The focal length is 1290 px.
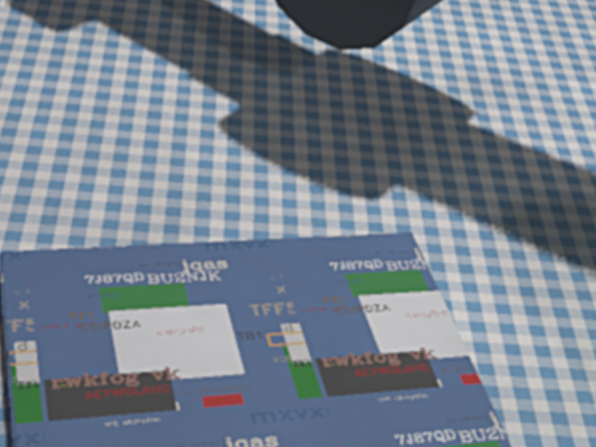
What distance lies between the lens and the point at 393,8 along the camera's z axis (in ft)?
1.819

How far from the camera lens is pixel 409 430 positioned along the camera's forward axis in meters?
0.447

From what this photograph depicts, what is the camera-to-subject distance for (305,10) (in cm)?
58.1

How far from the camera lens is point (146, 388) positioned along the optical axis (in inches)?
17.74

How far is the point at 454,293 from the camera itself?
527mm

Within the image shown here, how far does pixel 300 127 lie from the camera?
61.5cm

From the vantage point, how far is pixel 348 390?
0.460 meters

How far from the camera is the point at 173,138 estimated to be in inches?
23.42

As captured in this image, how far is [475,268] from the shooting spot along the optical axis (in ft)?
1.779
